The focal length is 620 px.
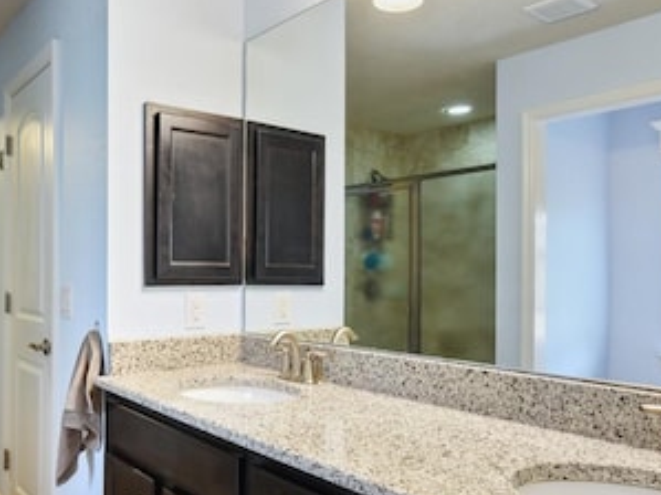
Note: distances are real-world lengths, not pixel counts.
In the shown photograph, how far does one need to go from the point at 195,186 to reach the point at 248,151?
249 mm

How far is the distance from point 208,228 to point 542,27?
115cm

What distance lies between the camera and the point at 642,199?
136 cm

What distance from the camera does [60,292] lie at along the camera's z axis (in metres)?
2.09

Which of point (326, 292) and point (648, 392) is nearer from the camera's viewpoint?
point (648, 392)

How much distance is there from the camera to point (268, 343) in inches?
81.5

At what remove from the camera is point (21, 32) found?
2561 millimetres

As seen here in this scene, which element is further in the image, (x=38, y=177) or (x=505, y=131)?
(x=38, y=177)

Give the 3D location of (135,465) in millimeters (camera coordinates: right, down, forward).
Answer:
(-544, 605, 1645)

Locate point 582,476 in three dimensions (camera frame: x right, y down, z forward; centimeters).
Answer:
(42, 40, 116)

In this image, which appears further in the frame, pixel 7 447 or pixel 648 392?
pixel 7 447

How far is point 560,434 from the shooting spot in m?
1.37

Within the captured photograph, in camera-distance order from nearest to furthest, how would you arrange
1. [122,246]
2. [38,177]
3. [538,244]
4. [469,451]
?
[469,451] < [538,244] < [122,246] < [38,177]

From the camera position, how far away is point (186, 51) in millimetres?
2056

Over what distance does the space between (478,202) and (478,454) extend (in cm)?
70

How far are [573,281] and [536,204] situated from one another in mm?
204

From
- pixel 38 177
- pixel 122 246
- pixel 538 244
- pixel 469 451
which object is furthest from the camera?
pixel 38 177

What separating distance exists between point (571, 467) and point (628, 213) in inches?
21.2

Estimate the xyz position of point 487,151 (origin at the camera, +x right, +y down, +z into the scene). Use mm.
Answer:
(377, -240, 1634)

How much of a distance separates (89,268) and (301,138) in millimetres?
837

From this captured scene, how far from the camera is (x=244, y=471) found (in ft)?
4.20

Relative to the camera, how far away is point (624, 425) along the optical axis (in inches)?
51.3

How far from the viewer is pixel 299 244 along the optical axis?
2133mm
